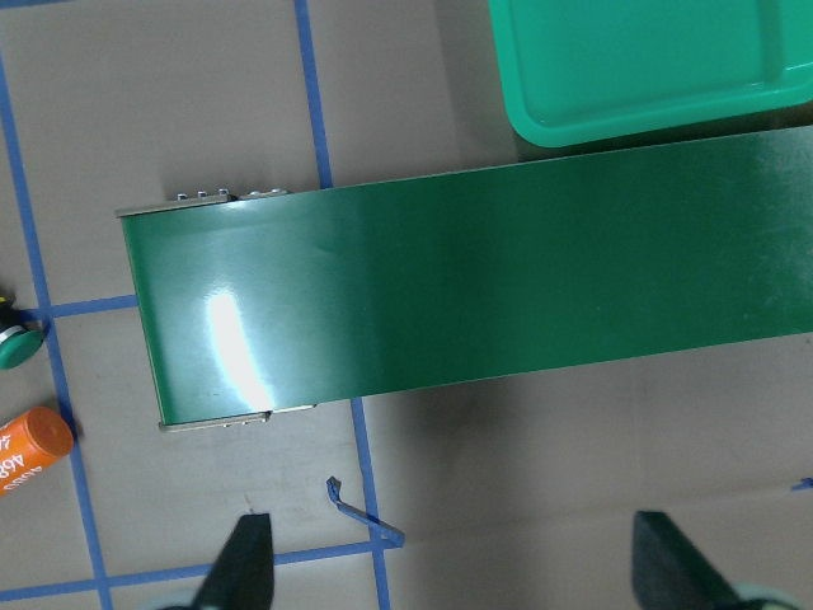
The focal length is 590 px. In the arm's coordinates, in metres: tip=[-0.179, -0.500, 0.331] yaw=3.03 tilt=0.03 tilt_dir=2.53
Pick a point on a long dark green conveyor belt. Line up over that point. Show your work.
Long dark green conveyor belt: pixel (436, 280)
Where the gripper would land: (418, 345)
Gap right in the picture: about 0.013 m
Gap up in the picture: about 0.047 m
Picture right, in the arm's axes = (cos(yaw), sin(yaw)) = (cos(3.03), sin(3.03)) = (-0.994, 0.111)
Picture up, in the arm's axes = (-sin(yaw), cos(yaw)) = (-0.111, -0.994)
Move = gap right * picture right + gap up * picture up = 0.013 * (-0.994, 0.111) + 0.047 * (-0.111, -0.994) = (-0.018, -0.045) m
Goal = tip + move = (-0.179, -0.500) + (-0.018, -0.045) = (-0.197, -0.545) m
Length of the move = sqrt((-0.018)^2 + (-0.045)^2) = 0.048 m
Lined up before the move (within 0.02 m)? 0.048 >= 0.02, so no
